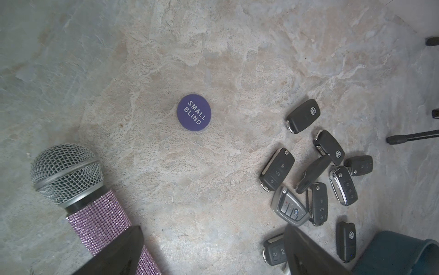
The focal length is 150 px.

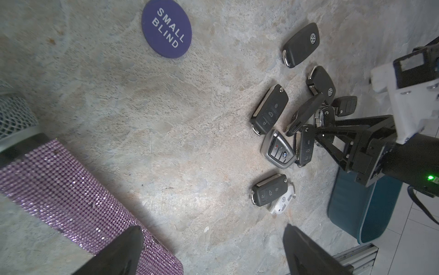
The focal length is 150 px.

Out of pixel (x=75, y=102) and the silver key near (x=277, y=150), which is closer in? Pixel (x=75, y=102).
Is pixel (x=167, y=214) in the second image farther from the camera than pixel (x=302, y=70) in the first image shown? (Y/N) N.
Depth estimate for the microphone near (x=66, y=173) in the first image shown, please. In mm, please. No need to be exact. ~131 mm.
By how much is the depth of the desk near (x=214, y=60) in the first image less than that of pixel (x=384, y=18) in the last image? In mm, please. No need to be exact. 90 mm.
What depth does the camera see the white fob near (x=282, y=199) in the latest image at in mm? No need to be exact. ~258 mm.
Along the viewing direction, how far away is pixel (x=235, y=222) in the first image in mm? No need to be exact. ~225 mm.
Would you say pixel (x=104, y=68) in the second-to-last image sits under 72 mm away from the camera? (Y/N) N.
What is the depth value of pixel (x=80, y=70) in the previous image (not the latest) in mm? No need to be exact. ~174 mm.
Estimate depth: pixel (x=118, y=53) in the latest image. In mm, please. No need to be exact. ~135 mm.
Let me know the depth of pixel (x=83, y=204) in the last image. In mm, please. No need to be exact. ~113 mm.
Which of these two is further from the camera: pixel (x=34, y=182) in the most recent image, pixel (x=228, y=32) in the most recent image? Pixel (x=228, y=32) in the most recent image.
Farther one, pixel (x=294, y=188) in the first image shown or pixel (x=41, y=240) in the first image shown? Pixel (x=294, y=188) in the first image shown.
